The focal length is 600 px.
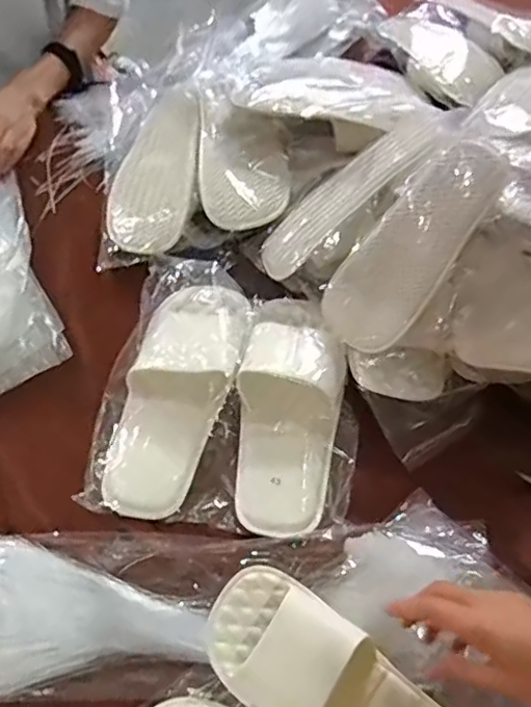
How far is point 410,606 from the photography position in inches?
17.02

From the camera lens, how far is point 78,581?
536 mm

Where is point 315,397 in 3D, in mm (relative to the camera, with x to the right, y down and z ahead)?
(51, 46, 611)

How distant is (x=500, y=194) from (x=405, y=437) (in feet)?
0.824

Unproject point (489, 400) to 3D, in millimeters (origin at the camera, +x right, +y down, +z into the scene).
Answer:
(231, 50, 614)

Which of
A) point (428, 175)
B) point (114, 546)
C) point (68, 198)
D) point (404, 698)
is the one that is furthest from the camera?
point (68, 198)

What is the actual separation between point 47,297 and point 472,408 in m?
0.485

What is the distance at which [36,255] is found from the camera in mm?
755

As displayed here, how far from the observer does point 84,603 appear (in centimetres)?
52.7

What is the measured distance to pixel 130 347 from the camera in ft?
2.230

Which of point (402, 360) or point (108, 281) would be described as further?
point (108, 281)

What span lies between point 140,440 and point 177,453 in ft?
0.136

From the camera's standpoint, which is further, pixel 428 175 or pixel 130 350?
pixel 130 350

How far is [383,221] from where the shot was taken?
2.040 feet

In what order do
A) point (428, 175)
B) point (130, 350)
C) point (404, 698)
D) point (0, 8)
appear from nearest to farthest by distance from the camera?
1. point (404, 698)
2. point (428, 175)
3. point (130, 350)
4. point (0, 8)

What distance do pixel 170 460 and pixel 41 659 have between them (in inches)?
8.30

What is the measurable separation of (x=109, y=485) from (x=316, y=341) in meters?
0.256

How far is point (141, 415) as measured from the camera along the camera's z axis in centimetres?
63.1

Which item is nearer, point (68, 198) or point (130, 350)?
point (130, 350)

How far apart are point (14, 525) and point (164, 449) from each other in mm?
161

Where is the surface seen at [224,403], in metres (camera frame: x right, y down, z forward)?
(-0.041, 0.052, 0.612)

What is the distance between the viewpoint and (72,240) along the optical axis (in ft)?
2.519

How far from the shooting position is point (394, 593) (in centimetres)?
50.1
